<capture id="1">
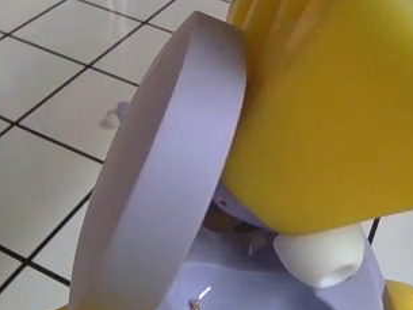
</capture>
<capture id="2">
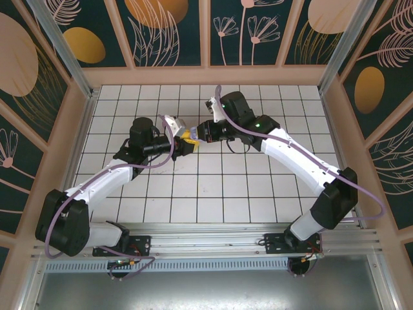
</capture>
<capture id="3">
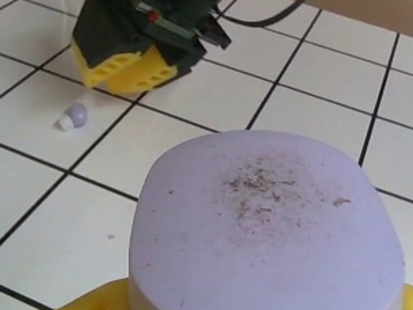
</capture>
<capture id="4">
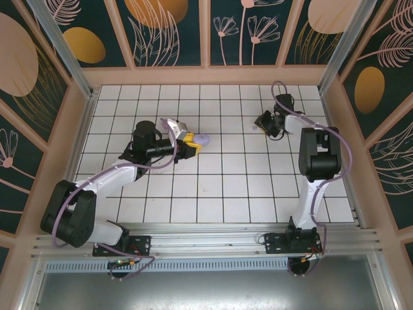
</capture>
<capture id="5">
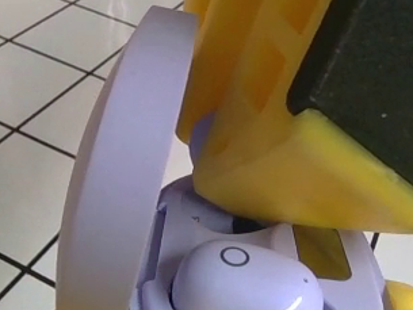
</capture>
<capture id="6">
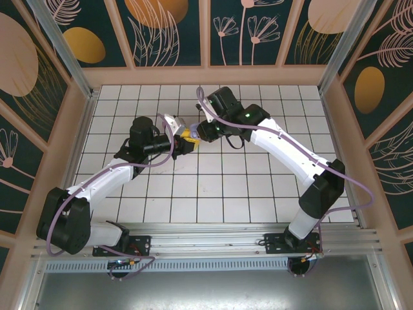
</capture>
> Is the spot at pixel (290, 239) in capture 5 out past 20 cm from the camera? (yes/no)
no
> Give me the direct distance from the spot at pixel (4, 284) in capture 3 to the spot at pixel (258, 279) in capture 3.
Somewhere around 29.9 cm.
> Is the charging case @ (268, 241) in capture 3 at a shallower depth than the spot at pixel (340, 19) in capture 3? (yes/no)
yes
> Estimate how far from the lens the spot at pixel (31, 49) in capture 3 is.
52.0 cm, roughly.
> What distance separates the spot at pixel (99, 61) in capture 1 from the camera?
The camera is 53.1 cm from the spot at pixel (99, 61) in capture 1.
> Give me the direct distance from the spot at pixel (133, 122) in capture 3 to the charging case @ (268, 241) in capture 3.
About 39.1 cm.
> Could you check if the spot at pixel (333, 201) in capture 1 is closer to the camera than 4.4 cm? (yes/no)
no
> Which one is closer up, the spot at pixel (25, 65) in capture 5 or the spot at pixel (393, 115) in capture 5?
It looks like the spot at pixel (393, 115) in capture 5 is nearer.
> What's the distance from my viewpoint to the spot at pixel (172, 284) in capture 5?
Close to 7.3 cm.
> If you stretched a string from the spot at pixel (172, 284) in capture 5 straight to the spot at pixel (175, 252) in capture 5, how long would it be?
It comes to 0.6 cm.
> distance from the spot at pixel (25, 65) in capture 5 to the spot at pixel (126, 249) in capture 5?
They're about 50.4 cm apart.
